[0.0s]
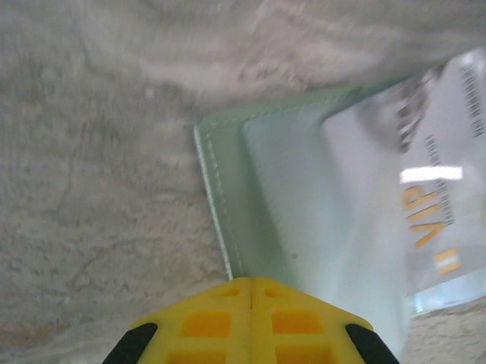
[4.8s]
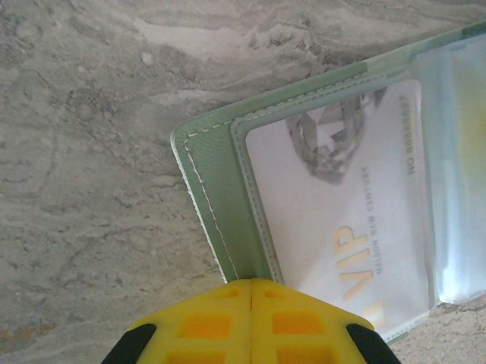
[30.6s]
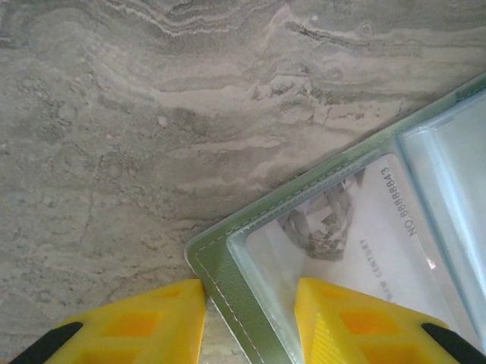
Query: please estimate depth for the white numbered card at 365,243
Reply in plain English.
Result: Maybe 9.4 centimeters.
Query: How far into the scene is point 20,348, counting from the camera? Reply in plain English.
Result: The camera is 8.5 centimeters from point 20,348.
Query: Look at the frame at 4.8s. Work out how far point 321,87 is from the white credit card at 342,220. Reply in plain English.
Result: The distance is about 3.9 centimeters.
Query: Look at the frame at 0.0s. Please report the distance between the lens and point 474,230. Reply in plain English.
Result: About 11.6 centimeters from the camera.
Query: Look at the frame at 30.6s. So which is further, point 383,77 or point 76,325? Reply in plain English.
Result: Point 383,77 sits farther back.
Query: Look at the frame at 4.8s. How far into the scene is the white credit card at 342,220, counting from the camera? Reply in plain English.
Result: 8.9 centimeters, roughly.
